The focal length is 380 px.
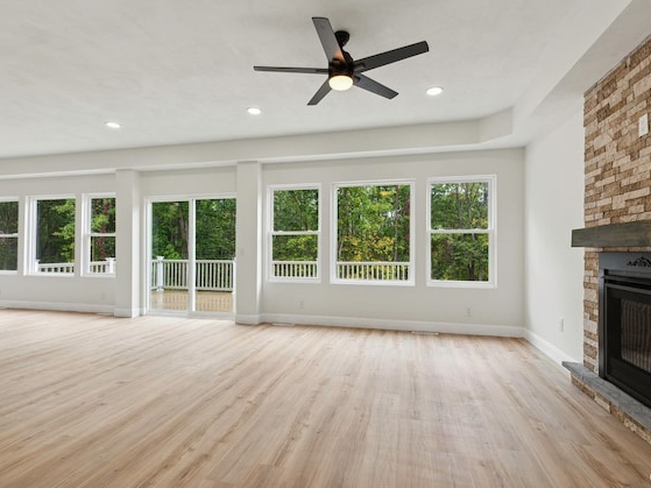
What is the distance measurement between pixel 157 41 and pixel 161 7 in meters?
0.47

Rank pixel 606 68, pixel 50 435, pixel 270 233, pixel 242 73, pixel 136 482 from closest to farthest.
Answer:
pixel 136 482, pixel 50 435, pixel 606 68, pixel 242 73, pixel 270 233

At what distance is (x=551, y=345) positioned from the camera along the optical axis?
13.6ft

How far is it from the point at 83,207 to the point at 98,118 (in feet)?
9.54

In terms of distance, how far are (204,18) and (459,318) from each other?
4631 mm

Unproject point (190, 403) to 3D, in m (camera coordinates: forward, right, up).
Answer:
(2.85, -1.03, -1.21)

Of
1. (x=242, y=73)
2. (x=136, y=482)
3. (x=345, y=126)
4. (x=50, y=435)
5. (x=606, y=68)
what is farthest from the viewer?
(x=345, y=126)

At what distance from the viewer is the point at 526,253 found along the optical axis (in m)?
4.98

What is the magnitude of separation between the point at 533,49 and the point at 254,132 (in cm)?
356

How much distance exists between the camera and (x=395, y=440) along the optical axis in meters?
2.32

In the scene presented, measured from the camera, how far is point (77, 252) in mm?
6961

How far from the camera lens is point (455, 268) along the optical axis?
5.42m

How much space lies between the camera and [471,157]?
5.25 metres

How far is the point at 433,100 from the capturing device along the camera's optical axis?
4.23m

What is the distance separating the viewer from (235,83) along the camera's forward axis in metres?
3.74

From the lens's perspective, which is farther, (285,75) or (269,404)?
(285,75)

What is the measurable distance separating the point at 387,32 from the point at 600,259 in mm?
2427

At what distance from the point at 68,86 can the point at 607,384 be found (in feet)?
18.0

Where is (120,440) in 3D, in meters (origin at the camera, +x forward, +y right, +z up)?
(2.29, -1.26, -1.21)

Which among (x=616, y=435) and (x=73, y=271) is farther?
(x=73, y=271)

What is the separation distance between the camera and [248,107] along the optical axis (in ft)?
14.5

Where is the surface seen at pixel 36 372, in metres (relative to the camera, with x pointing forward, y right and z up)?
(3.54, -2.74, -1.21)
